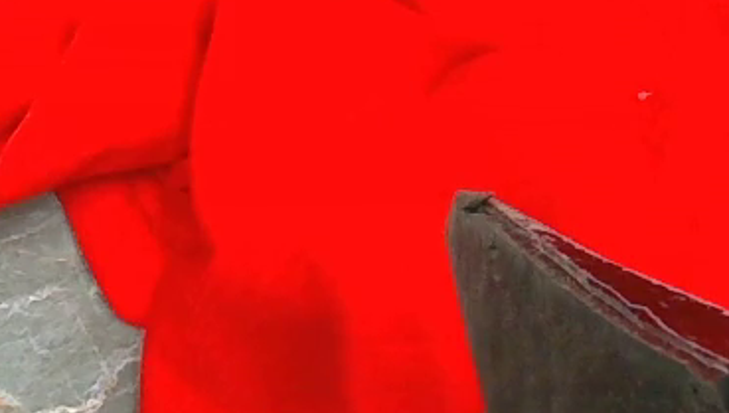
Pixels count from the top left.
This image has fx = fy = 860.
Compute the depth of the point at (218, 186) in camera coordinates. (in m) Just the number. 0.208
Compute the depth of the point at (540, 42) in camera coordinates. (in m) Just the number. 0.253
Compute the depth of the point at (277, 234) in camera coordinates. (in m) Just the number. 0.209
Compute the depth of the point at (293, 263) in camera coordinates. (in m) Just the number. 0.209
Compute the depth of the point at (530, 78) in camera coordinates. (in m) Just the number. 0.248
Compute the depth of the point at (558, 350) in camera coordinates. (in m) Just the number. 0.112
